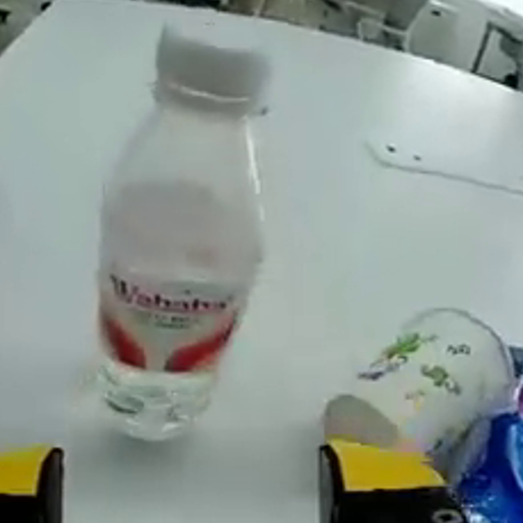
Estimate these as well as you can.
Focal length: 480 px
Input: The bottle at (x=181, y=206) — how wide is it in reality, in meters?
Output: I'd estimate 0.046m.
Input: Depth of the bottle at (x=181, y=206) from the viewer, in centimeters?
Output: Somewhere near 13.2cm.
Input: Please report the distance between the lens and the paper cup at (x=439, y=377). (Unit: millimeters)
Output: Around 189mm.
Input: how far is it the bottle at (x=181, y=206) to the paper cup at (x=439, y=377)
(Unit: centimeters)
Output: Roughly 14.6cm in a straight line.
